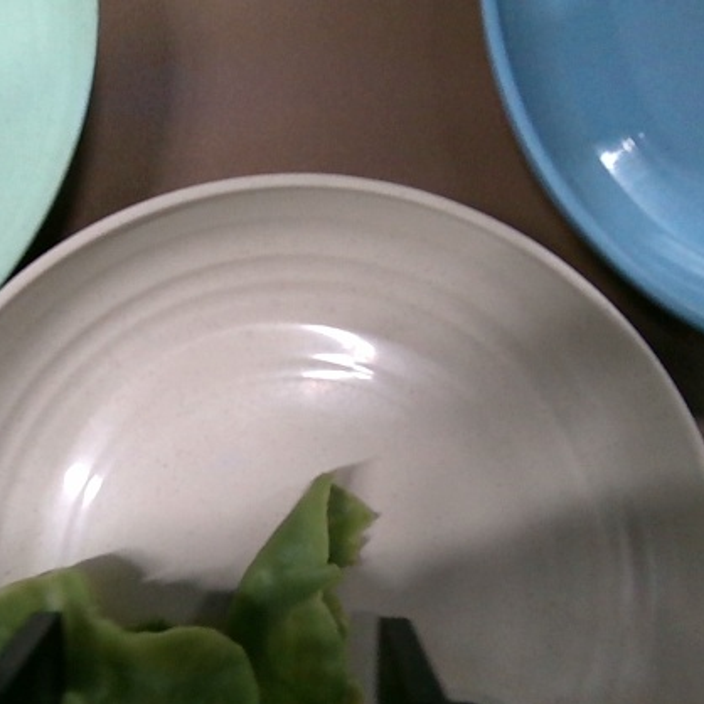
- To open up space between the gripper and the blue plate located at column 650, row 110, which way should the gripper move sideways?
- left
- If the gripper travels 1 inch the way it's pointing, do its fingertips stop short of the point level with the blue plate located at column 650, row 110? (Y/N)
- N
